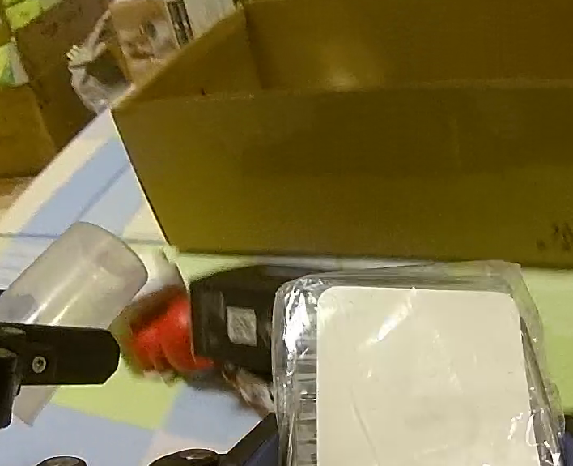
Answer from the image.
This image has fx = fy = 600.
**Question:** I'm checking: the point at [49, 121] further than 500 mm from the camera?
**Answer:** yes

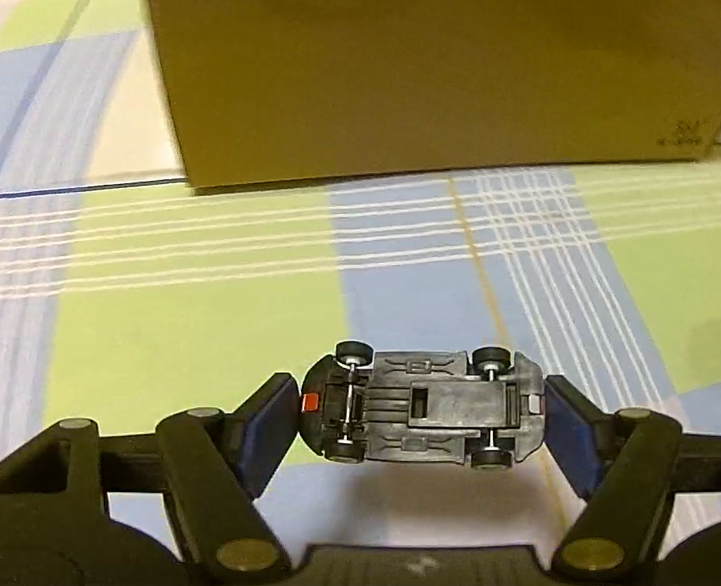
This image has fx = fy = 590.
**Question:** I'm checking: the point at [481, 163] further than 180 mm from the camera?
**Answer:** yes

